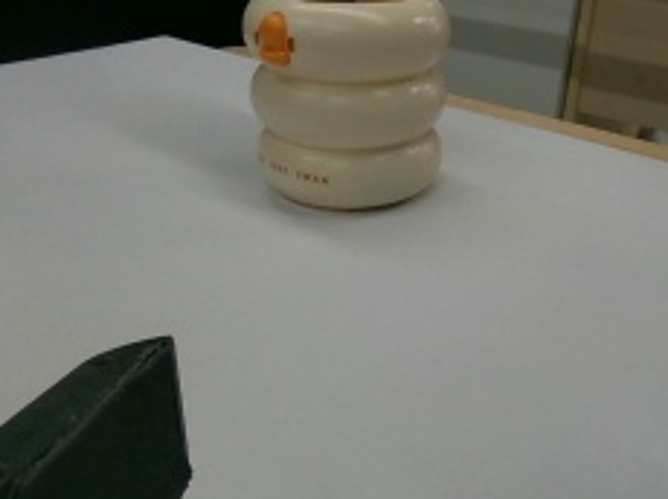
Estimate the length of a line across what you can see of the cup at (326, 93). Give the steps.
Physical span ≈ 9.8 cm
Edge pixels: (251, 97), (445, 89)
Apparent span = √((445 - 251)² + (97 - 89)²) = 194 px
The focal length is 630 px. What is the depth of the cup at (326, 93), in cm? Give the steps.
Distance = focal length · physical span / apparent span = 630 · 9.8 / 194 = 31.8 cm
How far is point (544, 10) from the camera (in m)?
1.416
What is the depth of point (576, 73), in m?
1.464
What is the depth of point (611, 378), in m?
0.229
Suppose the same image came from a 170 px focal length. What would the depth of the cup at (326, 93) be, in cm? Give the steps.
Distance = focal length · physical span / apparent span = 170 · 9.8 / 194 = 8.6 cm
